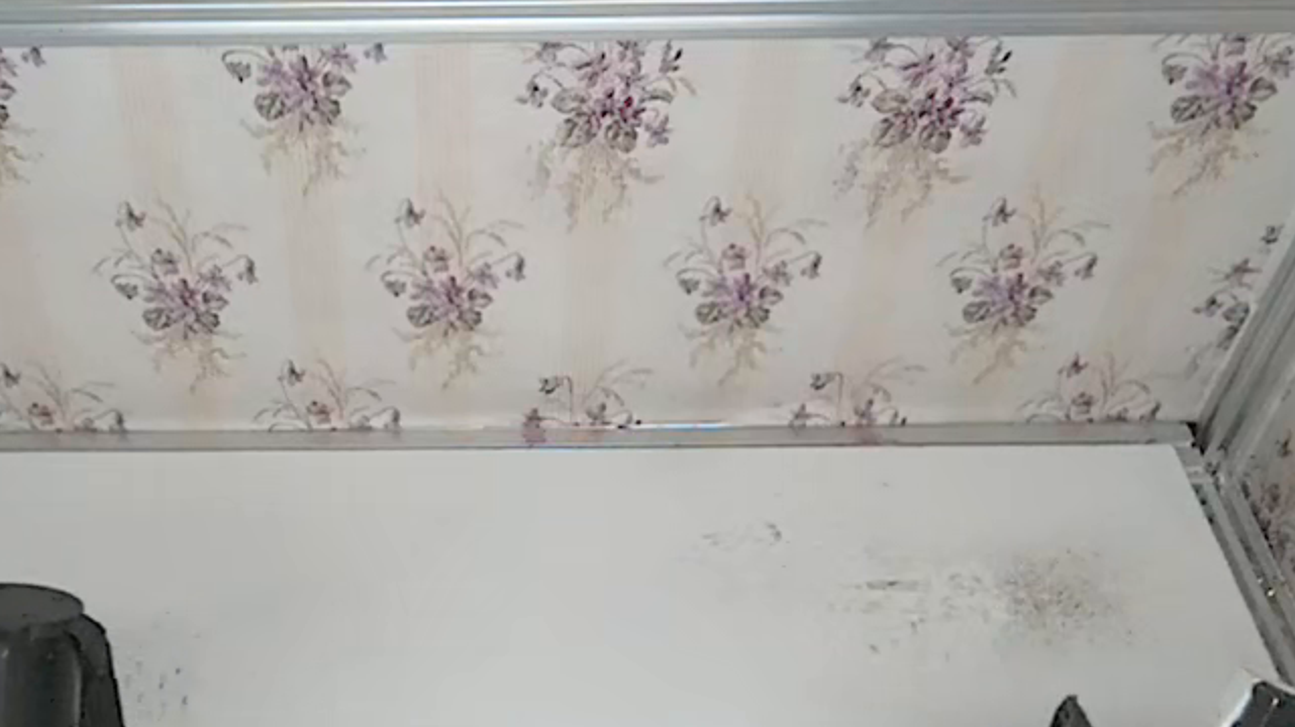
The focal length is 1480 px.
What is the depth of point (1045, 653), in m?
1.102
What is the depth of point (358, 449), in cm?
125.0
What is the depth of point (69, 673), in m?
0.620
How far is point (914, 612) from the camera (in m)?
1.122
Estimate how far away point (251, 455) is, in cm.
124.4
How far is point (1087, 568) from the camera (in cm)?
115.3
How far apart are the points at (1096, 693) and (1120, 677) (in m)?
0.023
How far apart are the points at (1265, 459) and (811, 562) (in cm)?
41.8
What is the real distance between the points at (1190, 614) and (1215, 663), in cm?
4.2
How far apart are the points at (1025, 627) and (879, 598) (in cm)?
10.8
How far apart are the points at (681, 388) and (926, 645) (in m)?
0.297
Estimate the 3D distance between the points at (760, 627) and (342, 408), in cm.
39.7
